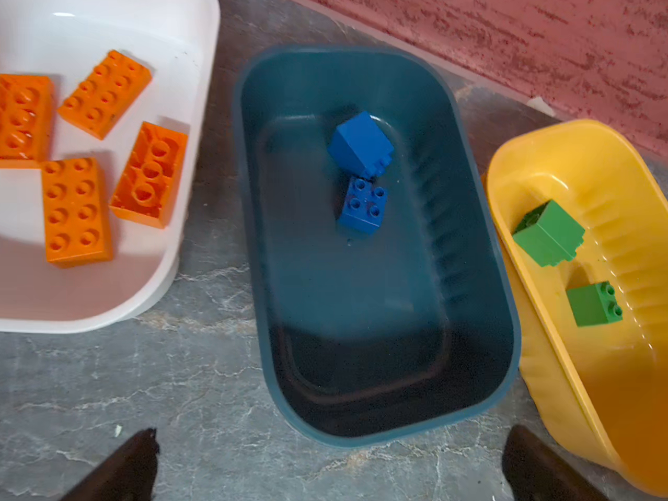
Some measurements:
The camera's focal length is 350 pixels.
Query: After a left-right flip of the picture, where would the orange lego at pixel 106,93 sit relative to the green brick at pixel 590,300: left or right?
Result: right
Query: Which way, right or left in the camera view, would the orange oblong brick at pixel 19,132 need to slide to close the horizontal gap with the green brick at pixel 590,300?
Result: right
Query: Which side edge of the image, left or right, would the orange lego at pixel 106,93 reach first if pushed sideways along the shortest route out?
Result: left
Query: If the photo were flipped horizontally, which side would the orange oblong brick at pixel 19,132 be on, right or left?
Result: right
